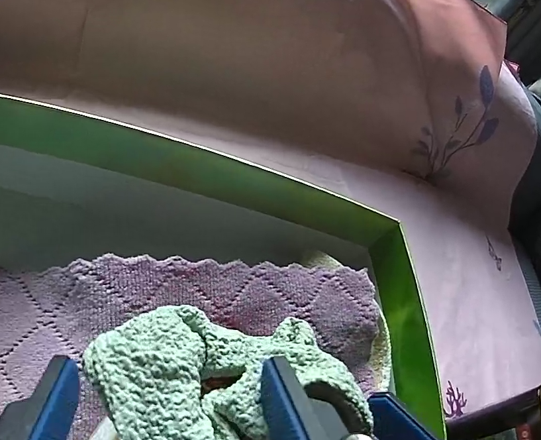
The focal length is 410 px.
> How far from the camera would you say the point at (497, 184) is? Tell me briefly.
Maybe 0.616m.
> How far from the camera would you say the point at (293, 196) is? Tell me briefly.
Maybe 0.243m.
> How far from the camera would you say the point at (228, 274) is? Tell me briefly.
Maybe 0.206m.
